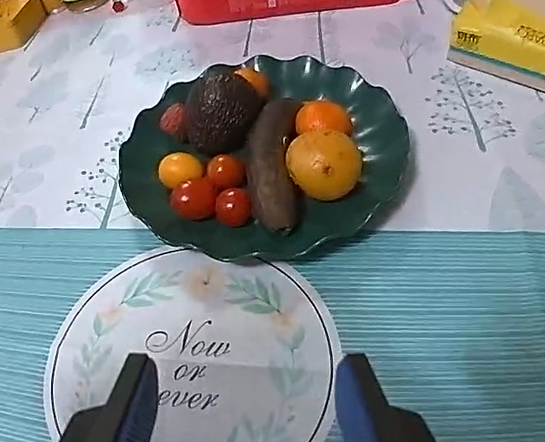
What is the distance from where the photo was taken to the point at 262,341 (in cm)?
32.0

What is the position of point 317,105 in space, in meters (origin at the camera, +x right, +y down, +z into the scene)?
(0.037, -0.094, 0.402)

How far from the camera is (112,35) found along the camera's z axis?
0.607 m

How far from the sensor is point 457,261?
0.342m

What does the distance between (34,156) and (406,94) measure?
374 millimetres

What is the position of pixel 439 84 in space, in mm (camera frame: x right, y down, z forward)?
(167, -136, 470)

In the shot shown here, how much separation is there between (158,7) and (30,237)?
1.311 feet

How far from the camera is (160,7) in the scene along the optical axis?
0.643 m

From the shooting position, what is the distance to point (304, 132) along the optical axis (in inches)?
15.71

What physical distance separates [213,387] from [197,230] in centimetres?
12.0

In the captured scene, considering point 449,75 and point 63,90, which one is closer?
point 449,75

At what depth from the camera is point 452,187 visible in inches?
15.17

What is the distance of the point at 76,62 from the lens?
0.576 m

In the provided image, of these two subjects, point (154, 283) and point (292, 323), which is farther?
point (154, 283)

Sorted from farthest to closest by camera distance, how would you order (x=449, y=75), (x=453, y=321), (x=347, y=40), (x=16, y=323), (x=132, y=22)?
(x=132, y=22)
(x=347, y=40)
(x=449, y=75)
(x=16, y=323)
(x=453, y=321)

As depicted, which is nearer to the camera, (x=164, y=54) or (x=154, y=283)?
(x=154, y=283)

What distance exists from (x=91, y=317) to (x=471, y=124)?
360 millimetres

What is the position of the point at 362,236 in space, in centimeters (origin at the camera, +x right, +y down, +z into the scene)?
(6.6, 1.1, 36.5)

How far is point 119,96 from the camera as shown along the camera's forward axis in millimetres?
514

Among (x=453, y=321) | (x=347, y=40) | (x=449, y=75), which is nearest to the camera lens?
(x=453, y=321)

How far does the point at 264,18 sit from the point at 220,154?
0.915ft

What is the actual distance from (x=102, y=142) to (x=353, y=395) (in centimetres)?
42.3

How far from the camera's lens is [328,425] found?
280 mm
